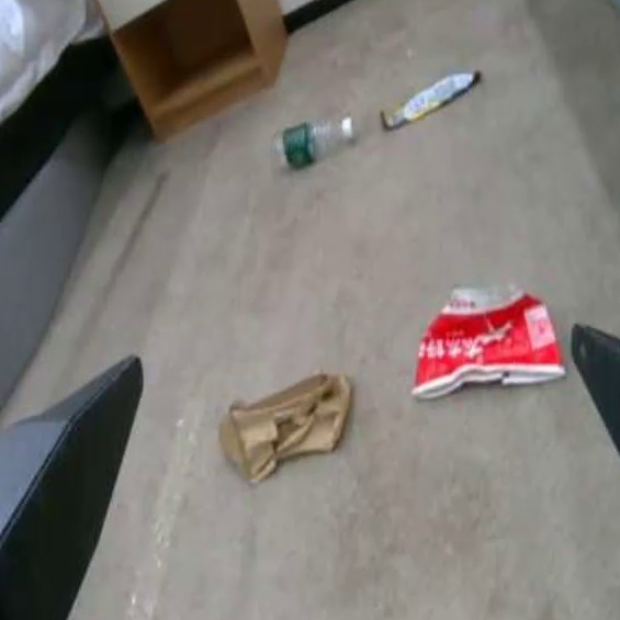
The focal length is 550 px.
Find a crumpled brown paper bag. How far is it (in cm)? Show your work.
Position in the image: (289, 425)
Endpoints: (222, 450), (351, 405)
Size in the image = √((351 − 222)² + (450 − 405)²) = 137 px
True size ≈ 17.1 cm
Distance = focal length × true size / size in the image = 550 × 17.1 / 137 = 68.6 cm
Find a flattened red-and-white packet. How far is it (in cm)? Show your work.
Position in the image: (483, 342)
Endpoints: (419, 347), (553, 328)
Size in the image = √((553 − 419)² + (347 − 328)²) = 135 px
True size ≈ 15.0 cm
Distance = focal length × true size / size in the image = 550 × 15.0 / 135 = 61.1 cm
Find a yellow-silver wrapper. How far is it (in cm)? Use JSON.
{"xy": [431, 98], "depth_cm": 106.9}
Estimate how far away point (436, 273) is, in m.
0.765
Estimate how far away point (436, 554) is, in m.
0.518
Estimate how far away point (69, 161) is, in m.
1.454
